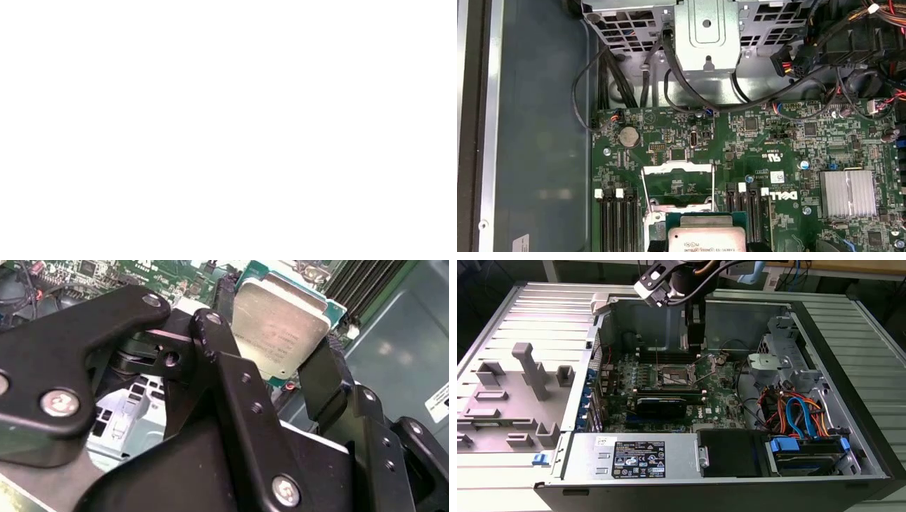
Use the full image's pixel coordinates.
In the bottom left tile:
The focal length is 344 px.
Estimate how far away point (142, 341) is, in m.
0.10
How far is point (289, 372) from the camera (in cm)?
16.2
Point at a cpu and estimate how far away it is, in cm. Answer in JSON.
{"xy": [279, 325], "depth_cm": 14.7}
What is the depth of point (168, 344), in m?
0.10
